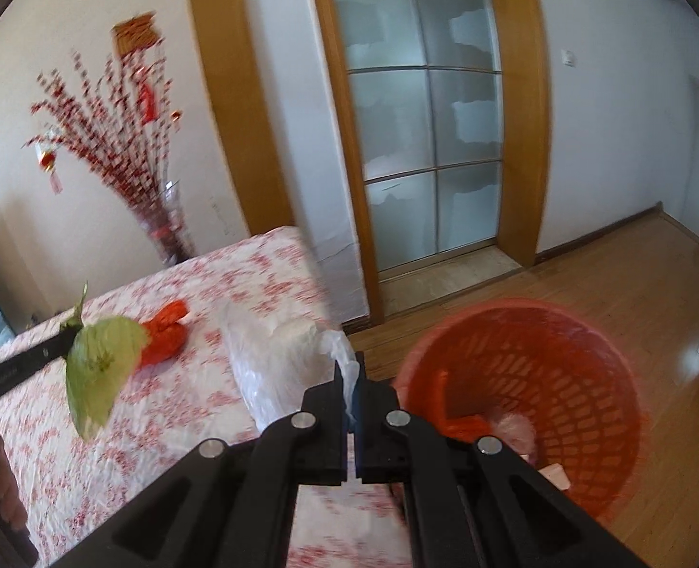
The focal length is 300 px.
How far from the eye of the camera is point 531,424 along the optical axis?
0.360m

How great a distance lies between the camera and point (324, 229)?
103.2 cm

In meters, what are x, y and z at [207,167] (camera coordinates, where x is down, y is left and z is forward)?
(-0.360, 0.435, 0.780)

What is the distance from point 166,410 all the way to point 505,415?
1.542 ft

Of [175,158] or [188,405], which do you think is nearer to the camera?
[188,405]

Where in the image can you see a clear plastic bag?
[274, 360]

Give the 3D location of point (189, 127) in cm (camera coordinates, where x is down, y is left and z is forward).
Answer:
(-46.3, 46.9, 68.5)

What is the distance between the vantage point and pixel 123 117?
39.9 centimetres

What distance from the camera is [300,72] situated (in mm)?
707

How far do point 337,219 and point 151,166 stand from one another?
2.143 ft

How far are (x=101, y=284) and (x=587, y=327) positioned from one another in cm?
137.5

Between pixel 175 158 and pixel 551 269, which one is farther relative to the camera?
pixel 551 269

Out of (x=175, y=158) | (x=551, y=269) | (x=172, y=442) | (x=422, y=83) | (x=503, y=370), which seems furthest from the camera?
(x=551, y=269)

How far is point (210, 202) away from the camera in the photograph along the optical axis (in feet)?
2.787

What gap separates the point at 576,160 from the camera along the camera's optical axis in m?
1.180

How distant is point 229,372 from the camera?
0.287 metres

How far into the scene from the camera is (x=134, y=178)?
1.524 feet

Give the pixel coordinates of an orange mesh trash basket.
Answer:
(543, 389)

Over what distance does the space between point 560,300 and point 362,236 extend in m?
1.100

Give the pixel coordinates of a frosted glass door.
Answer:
(427, 120)

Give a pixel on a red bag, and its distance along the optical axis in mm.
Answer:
(168, 332), 309 mm
